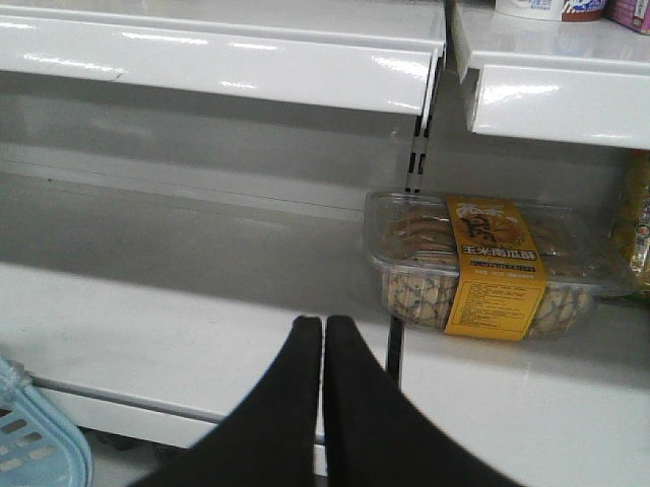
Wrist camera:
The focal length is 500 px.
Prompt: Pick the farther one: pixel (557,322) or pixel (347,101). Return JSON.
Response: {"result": "pixel (557,322)"}

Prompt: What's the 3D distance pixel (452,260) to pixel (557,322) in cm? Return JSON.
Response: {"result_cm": 11.9}

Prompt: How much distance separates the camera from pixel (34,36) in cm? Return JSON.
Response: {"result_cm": 26.6}

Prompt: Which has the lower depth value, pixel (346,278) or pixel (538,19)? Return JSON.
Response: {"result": "pixel (538,19)"}

